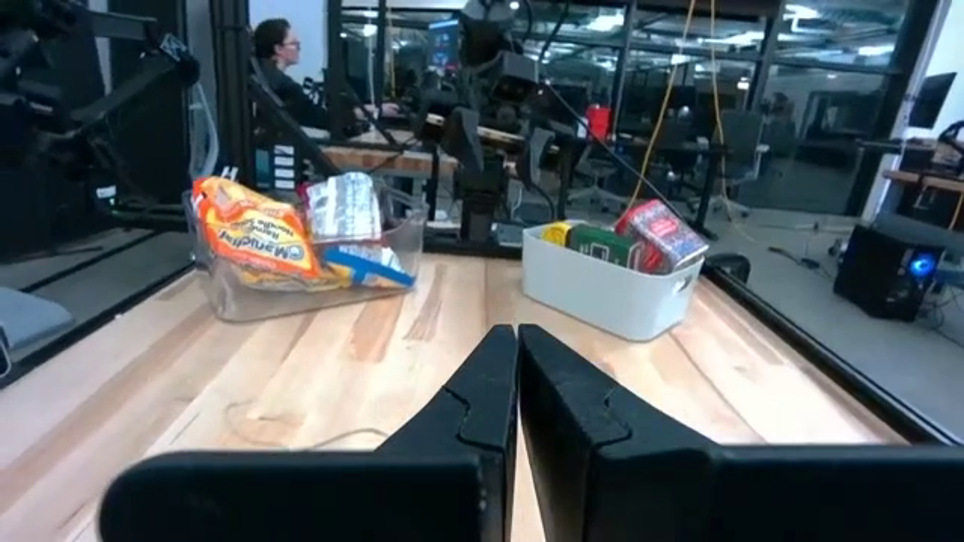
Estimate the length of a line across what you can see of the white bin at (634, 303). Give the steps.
Physical span ≈ 19.7 cm
Opposite edges: (523, 271), (687, 303)
Span in the image = √((687 - 523)² + (303 - 271)²) = 167 px
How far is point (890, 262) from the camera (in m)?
2.838
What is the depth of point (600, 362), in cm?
49.5
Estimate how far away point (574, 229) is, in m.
0.557
